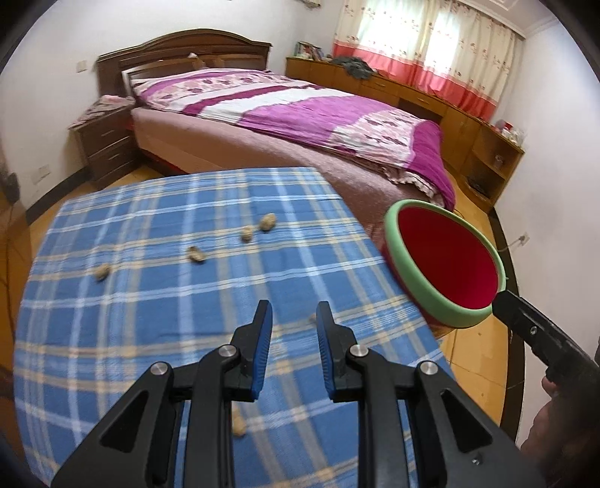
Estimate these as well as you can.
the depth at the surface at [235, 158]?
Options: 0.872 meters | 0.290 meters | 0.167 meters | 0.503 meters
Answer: 0.872 meters
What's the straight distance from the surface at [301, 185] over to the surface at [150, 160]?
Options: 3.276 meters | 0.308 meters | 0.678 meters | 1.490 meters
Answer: 1.490 meters
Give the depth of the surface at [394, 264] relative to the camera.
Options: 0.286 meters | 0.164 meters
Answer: 0.286 meters
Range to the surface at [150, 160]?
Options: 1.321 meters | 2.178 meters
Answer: 1.321 meters
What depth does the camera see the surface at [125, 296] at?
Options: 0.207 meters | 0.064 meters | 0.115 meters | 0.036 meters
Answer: 0.207 meters
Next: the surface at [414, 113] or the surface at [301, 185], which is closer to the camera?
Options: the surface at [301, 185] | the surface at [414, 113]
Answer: the surface at [301, 185]
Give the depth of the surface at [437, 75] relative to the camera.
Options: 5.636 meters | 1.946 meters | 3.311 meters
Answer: 1.946 meters
